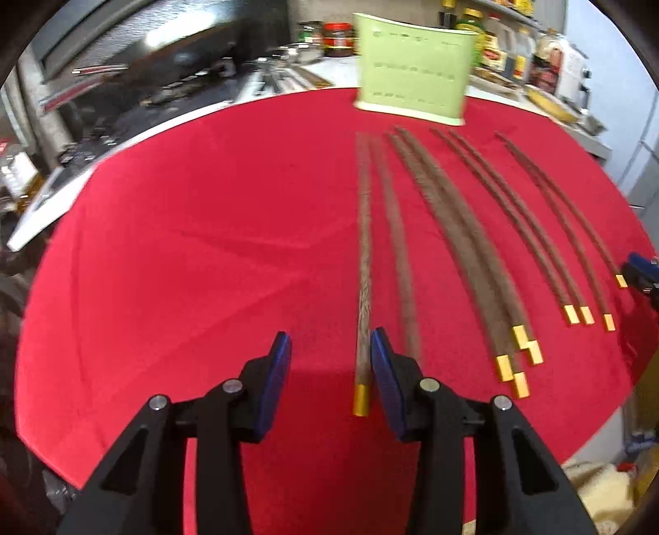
**Question:** Give me the range from the camera to the point at (x=312, y=111). Give it in mm.
**Answer:** 272 millimetres

**Question:** Give me the range from the camera to the point at (x=451, y=229). Give it in mm.
**Answer:** 160 millimetres

**Question:** Give me the range from the camera to the point at (x=472, y=280). Give it in mm.
**Answer:** 139 millimetres

**Question:** Give me the range from the camera to the point at (x=508, y=275). Give it in mm.
**Answer:** 138 millimetres

**Question:** Give me the range from the camera to the point at (x=410, y=289). Give it in mm.
**Answer:** 141 millimetres

